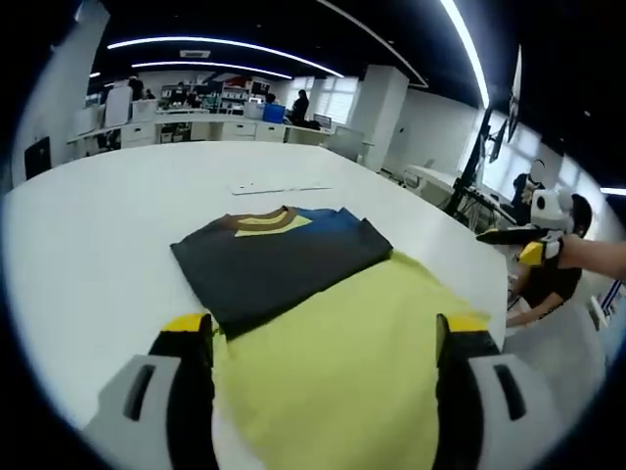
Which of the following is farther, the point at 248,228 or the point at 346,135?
the point at 346,135

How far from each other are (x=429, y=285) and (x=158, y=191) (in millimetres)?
580

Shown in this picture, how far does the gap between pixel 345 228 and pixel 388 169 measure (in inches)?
197.36

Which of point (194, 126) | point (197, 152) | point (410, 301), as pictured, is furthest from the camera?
point (194, 126)

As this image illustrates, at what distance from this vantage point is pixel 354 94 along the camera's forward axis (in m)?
4.478

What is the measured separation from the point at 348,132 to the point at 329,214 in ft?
9.027

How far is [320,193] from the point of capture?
0.539 meters

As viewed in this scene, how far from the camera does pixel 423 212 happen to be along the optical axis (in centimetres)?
64.0

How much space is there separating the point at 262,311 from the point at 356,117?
15.464ft

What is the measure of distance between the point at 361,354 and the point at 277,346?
85 millimetres

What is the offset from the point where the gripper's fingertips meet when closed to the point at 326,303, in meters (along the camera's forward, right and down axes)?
(0.108, 0.007, 0.035)

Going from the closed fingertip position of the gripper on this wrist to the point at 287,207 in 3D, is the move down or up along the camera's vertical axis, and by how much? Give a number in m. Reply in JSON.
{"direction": "up", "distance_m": 0.096}

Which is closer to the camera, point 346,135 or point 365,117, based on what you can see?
point 346,135

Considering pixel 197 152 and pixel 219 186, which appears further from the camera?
pixel 197 152

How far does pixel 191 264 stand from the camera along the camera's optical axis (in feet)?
0.720

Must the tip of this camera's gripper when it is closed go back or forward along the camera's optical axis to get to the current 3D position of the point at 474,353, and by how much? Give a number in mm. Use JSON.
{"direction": "back", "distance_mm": 68}

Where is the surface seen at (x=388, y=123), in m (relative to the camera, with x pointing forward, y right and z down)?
(3.908, 1.450, -2.312)

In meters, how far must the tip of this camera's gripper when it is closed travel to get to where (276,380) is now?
0.088

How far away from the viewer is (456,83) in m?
2.813

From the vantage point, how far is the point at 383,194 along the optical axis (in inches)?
26.97

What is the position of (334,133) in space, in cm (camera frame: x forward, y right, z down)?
(281.7, 17.4, -142.5)

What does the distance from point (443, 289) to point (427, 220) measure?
1.085ft

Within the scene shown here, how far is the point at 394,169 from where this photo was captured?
15.750 ft

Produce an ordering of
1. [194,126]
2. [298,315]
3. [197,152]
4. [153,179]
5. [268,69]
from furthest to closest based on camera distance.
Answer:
1. [268,69]
2. [194,126]
3. [197,152]
4. [153,179]
5. [298,315]

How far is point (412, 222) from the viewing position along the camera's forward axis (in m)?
0.537

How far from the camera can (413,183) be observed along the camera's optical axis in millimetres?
2854

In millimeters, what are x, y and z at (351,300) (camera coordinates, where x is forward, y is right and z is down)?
(245, 37, 87)
